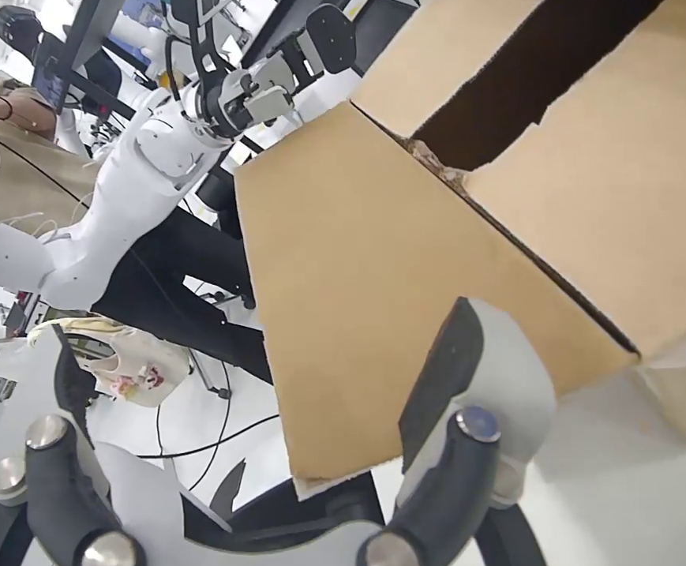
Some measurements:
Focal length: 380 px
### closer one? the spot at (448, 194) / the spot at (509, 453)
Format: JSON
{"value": "spot at (509, 453)"}

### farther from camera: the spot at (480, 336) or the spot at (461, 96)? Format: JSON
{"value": "spot at (461, 96)"}

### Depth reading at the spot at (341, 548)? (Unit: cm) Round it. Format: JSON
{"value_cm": 6}

